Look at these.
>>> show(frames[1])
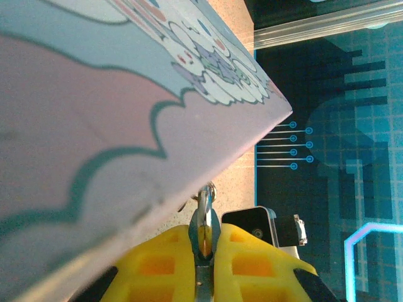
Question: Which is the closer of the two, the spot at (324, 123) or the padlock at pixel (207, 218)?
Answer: the padlock at pixel (207, 218)

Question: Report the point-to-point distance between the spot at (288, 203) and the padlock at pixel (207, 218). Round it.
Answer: 61 cm

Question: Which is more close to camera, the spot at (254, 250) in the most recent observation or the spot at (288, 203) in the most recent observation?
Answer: the spot at (254, 250) in the most recent observation

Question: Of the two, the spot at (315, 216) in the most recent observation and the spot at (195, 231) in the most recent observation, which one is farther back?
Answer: the spot at (315, 216) in the most recent observation

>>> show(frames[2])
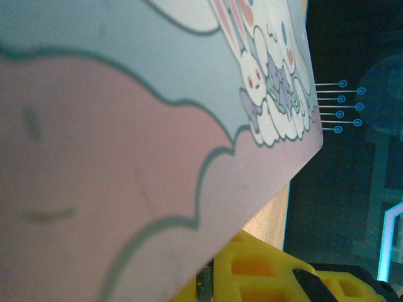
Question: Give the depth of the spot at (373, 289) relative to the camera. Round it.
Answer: 13 cm

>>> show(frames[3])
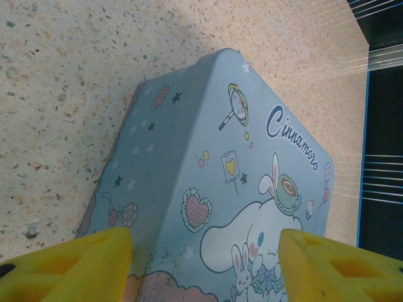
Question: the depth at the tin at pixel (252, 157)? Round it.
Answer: 13 cm

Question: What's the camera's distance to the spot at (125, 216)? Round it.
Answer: 11 cm

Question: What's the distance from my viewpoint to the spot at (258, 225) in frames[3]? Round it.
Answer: 14 cm

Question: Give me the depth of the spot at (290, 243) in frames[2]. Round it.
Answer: 64 cm

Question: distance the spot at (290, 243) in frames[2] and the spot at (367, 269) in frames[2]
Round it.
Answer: 17 cm

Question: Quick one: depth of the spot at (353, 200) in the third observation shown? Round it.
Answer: 54 cm

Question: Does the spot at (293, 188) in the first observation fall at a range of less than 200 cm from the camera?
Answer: yes

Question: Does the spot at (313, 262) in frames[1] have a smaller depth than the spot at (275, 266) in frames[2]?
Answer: no

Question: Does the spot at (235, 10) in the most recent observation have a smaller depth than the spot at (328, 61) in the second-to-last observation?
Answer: yes

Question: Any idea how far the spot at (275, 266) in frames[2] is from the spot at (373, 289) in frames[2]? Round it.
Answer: 11 cm

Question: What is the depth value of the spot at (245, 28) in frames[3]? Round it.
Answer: 25 cm

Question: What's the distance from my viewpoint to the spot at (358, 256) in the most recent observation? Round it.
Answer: 7 cm

